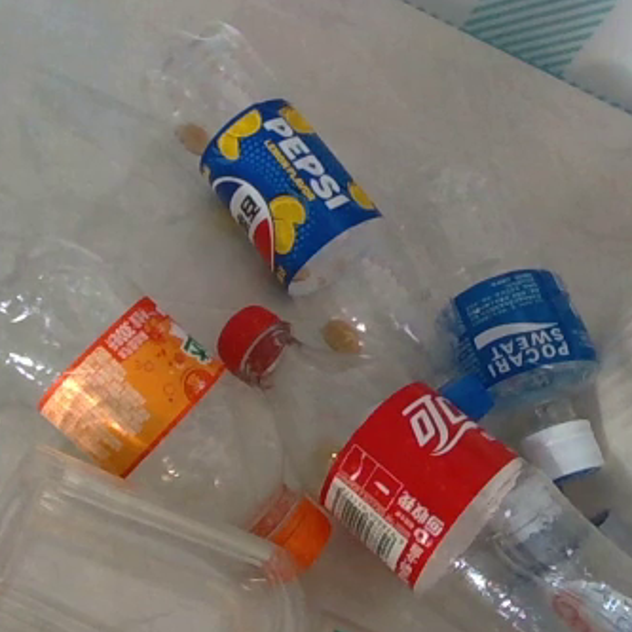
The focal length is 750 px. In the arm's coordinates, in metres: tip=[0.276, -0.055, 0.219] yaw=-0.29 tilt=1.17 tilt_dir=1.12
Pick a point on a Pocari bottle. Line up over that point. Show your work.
Pocari bottle: at (519, 333)
Where the gripper would land: below the picture
Offset right in the picture ~ 0.159 m
Offset up in the picture ~ 0.145 m
Picture right, in the arm's axes = (cos(yaw), sin(yaw)) = (cos(-0.29), sin(-0.29)) = (0.958, -0.286)
Picture up, in the arm's axes = (-sin(yaw), cos(yaw)) = (0.286, 0.958)
Move = offset right * picture right + offset up * picture up = 0.159 * (0.958, -0.286) + 0.145 * (0.286, 0.958) = (0.194, 0.093) m
Goal = tip + move = (0.276, -0.055) + (0.194, 0.093) = (0.470, 0.038) m
Distance to move = sqrt(0.194**2 + 0.093**2) = 0.215 m
Lined up before moving (within 0.02 m)? 0.215 >= 0.02, so no
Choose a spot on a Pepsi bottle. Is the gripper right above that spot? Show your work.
Pepsi bottle: at (291, 190)
Where the gripper would land: below the picture
Offset right in the picture ~ 0.057 m
Offset up in the picture ~ 0.198 m
Picture right, in the arm's axes = (cos(yaw), sin(yaw)) = (cos(-0.29), sin(-0.29)) = (0.958, -0.286)
Picture up, in the arm's axes = (-sin(yaw), cos(yaw)) = (0.286, 0.958)
Move = offset right * picture right + offset up * picture up = 0.057 * (0.958, -0.286) + 0.198 * (0.286, 0.958) = (0.111, 0.173) m
Goal = tip + move = (0.276, -0.055) + (0.111, 0.173) = (0.387, 0.118) m
Distance to move = sqrt(0.111**2 + 0.173**2) = 0.206 m
Lined up (within 0.02 m)? 0.206 >= 0.02, so no
